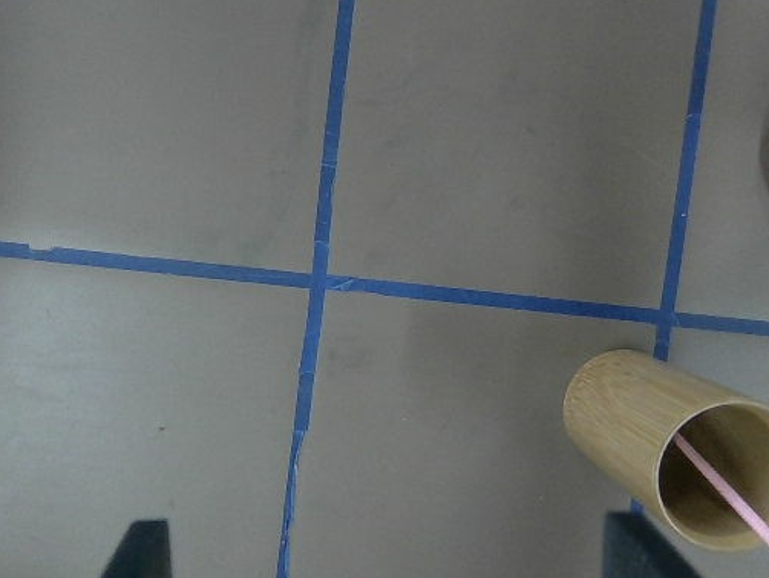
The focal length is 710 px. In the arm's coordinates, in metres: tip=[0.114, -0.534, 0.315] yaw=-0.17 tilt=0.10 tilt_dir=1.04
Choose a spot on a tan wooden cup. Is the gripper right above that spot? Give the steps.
Tan wooden cup: pixel (627, 402)
Going straight down, the gripper lands at: (333, 349)
Gap right in the picture: about 0.166 m
Gap up in the picture: about -0.025 m
Picture right, in the arm's axes = (cos(yaw), sin(yaw)) = (cos(-0.17), sin(-0.17)) = (0.986, -0.169)
Picture up, in the arm's axes = (-sin(yaw), cos(yaw)) = (0.169, 0.986)
Move = gap right * picture right + gap up * picture up = 0.166 * (0.986, -0.169) + (-0.025) * (0.169, 0.986) = (0.159, -0.053) m
Goal = tip + move = (0.114, -0.534) + (0.159, -0.053) = (0.273, -0.587) m
Length of the move = sqrt(0.159^2 + (-0.053)^2) = 0.168 m
Lined up (within 0.02 m)? 0.168 >= 0.02, so no
